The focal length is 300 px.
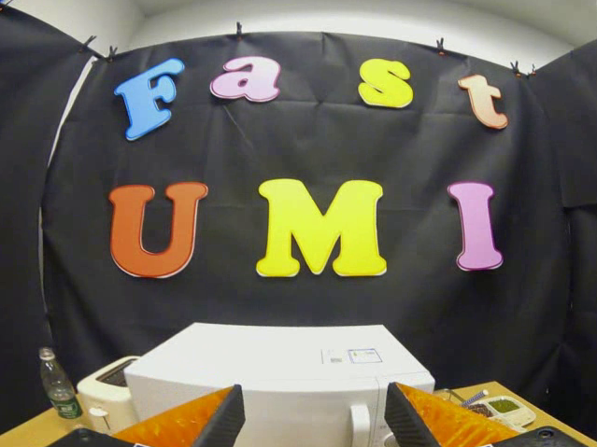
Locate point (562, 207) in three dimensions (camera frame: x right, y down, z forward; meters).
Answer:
(0.925, -0.101, 0.750)

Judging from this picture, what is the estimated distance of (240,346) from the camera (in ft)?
1.395

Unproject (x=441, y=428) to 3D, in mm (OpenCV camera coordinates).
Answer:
(55, 90, 80)

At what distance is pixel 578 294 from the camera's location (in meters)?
0.649

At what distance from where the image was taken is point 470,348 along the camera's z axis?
696mm

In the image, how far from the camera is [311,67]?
2.827 ft

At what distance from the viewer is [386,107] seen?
2.754 ft

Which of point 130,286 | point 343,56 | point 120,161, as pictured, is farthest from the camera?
point 343,56

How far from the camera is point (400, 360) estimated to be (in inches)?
13.77

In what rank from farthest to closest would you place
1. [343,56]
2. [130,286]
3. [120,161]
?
[343,56] → [120,161] → [130,286]

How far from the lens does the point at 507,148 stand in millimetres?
795

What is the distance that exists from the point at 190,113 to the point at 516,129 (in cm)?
109.4

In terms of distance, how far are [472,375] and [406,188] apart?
67.9 centimetres

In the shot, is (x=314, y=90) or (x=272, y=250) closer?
(x=272, y=250)

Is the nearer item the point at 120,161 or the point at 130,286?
the point at 130,286

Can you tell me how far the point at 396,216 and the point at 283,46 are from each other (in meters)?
0.772

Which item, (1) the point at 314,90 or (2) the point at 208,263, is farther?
(1) the point at 314,90

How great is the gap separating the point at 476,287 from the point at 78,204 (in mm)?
1222

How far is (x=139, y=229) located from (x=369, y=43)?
103.0cm

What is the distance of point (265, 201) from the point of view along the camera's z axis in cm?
78.0

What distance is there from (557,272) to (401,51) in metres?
1.043

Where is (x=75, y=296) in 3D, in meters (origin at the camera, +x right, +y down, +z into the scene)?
(-0.678, 0.218, 0.686)

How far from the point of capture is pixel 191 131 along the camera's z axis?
811mm
